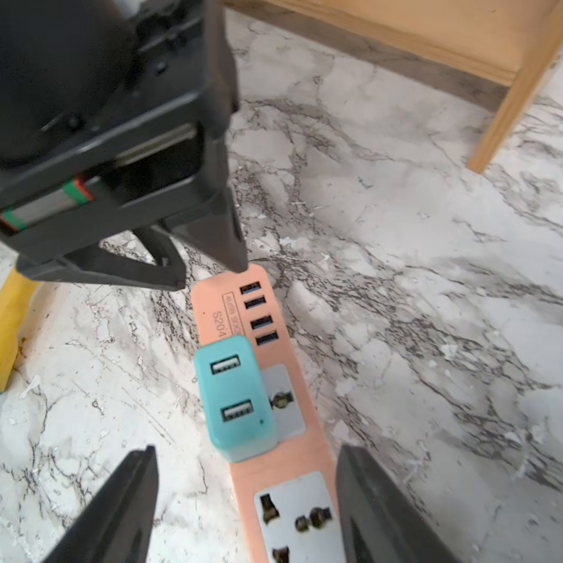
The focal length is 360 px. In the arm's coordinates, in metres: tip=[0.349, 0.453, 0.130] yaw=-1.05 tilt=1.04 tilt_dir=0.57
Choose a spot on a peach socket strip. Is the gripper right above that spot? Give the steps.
Peach socket strip: at (293, 510)
Where the gripper would land: (254, 491)
Offset right in the image ≈ 0.017 m
Offset up in the image ≈ -0.006 m
Image right, in the arm's axes = (cos(yaw), sin(yaw)) = (cos(-1.05), sin(-1.05)) = (0.498, -0.867)
Image up, in the arm's axes = (-sin(yaw), cos(yaw)) = (0.867, 0.498)
Move = offset right × image right + offset up × image up = 0.017 × (0.498, -0.867) + (-0.006) × (0.867, 0.498) = (0.003, -0.018) m
New position = tip + move = (0.349, 0.453) + (0.003, -0.018) = (0.352, 0.435) m
Length of the move = √(0.003² + (-0.018)²) = 0.018 m
Lined up (within 0.02 m)? 0.018 < 0.02, so yes
